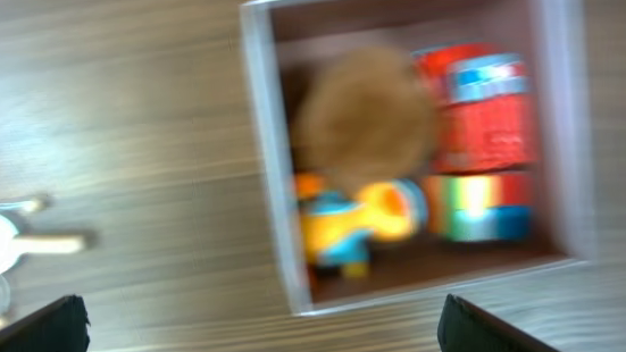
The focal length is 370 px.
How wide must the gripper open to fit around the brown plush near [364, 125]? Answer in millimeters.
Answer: 98 mm
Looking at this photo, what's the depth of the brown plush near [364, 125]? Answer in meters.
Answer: 0.240 m
